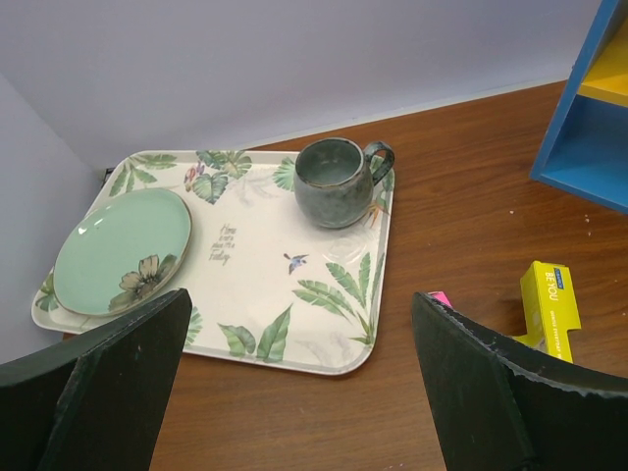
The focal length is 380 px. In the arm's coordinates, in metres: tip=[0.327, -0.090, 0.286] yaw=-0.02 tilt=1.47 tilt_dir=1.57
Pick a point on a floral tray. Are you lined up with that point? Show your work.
Floral tray: at (285, 289)
Where the gripper would land, going straight down: (360, 428)
Error right in the image ≈ -0.079 m
Error up in the image ≈ 0.151 m
Image right, in the arm's axes = (cos(yaw), sin(yaw)) = (cos(-0.02), sin(-0.02)) = (1.000, -0.020)
Image up, in the arm's axes = (-sin(yaw), cos(yaw)) = (0.020, 1.000)
Move = error right × image right + error up × image up = -0.079 × (1.000, -0.020) + 0.151 × (0.020, 1.000) = (-0.076, 0.153) m
New position = tip + move = (0.327, -0.090) + (-0.076, 0.153) = (0.251, 0.063) m
Length of the move = √((-0.076)² + 0.153²) = 0.171 m
Lined up (within 0.02 m)? 0.171 ≥ 0.02, so no
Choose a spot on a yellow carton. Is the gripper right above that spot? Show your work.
Yellow carton: at (550, 308)
Where the gripper would land, going straight down: (360, 428)
Error right in the image ≈ 0.175 m
Error up in the image ≈ 0.075 m
Image right, in the arm's axes = (cos(yaw), sin(yaw)) = (cos(-0.02), sin(-0.02)) = (1.000, -0.020)
Image up, in the arm's axes = (-sin(yaw), cos(yaw)) = (0.020, 1.000)
Move = error right × image right + error up × image up = 0.175 × (1.000, -0.020) + 0.075 × (0.020, 1.000) = (0.176, 0.071) m
New position = tip + move = (0.327, -0.090) + (0.176, 0.071) = (0.503, -0.019) m
Length of the move = √(0.176² + 0.071²) = 0.190 m
Lined up (within 0.02 m)? 0.190 ≥ 0.02, so no
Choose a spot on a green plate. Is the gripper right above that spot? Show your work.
Green plate: at (123, 252)
Where the gripper would land, going straight down: (360, 428)
Error right in the image ≈ -0.305 m
Error up in the image ≈ 0.222 m
Image right, in the arm's axes = (cos(yaw), sin(yaw)) = (cos(-0.02), sin(-0.02)) = (1.000, -0.020)
Image up, in the arm's axes = (-sin(yaw), cos(yaw)) = (0.020, 1.000)
Move = error right × image right + error up × image up = -0.305 × (1.000, -0.020) + 0.222 × (0.020, 1.000) = (-0.301, 0.228) m
New position = tip + move = (0.327, -0.090) + (-0.301, 0.228) = (0.026, 0.138) m
Length of the move = √((-0.301)² + 0.228²) = 0.378 m
Lined up (within 0.02 m)? 0.378 ≥ 0.02, so no
